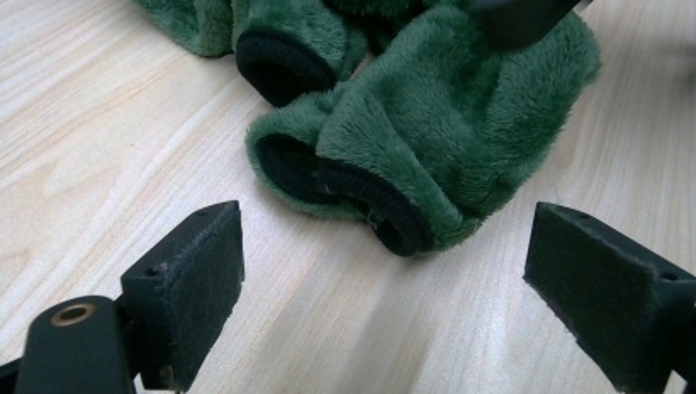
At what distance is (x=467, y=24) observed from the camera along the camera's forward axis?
0.12 metres

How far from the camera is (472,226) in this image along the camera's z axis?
124 mm

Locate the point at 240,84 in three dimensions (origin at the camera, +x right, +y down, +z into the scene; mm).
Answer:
(-52, -54, 178)

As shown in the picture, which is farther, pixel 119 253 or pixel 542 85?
pixel 119 253

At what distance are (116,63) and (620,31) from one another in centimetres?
29.6

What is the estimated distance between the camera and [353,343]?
0.13 m

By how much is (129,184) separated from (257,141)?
0.06 metres

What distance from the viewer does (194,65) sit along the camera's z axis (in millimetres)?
181

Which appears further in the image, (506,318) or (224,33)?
(224,33)

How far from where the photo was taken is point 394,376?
0.408 ft

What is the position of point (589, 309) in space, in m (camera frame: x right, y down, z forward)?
(0.049, 0.023, 0.074)

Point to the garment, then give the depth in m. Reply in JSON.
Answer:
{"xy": [452, 114], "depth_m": 0.117}

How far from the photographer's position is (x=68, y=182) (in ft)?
0.47

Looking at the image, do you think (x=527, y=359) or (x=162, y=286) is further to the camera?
(x=527, y=359)

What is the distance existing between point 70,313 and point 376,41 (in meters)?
0.16

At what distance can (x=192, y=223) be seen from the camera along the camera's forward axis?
0.08m

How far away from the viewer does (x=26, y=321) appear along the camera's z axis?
12.0 cm

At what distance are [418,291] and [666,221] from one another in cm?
12.6
